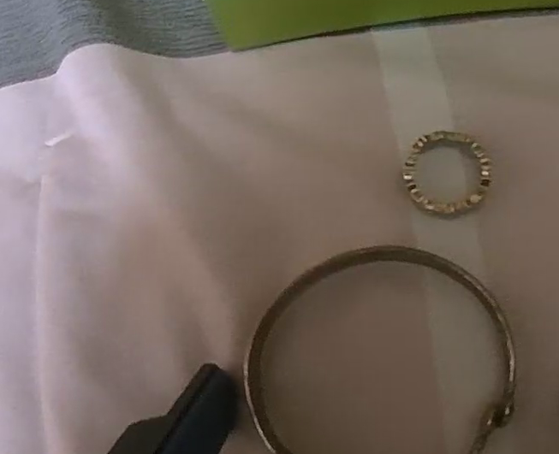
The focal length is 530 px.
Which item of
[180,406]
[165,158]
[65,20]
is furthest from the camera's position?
[65,20]

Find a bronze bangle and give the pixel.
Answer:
(378, 374)

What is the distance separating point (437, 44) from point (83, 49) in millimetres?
111

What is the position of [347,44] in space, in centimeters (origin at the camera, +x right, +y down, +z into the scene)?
(1.8, -5.2, 14.1)

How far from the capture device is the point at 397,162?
0.127 meters

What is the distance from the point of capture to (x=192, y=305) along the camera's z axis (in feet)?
0.417

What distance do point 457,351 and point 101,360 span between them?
88mm

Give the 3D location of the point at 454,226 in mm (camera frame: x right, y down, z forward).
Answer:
(41, 0, 119)

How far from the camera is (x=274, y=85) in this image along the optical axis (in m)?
0.142

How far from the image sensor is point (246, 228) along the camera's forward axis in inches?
5.11

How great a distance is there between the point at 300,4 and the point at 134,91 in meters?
0.054

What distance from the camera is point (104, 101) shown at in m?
0.150

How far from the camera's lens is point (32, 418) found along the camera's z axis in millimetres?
128

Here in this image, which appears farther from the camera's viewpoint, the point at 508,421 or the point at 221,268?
the point at 221,268

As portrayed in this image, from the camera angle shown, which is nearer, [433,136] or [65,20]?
[433,136]

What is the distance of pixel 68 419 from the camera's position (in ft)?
0.411

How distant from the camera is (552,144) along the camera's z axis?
12.0 cm

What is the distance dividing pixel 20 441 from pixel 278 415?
0.252 ft

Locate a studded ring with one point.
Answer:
[446,173]
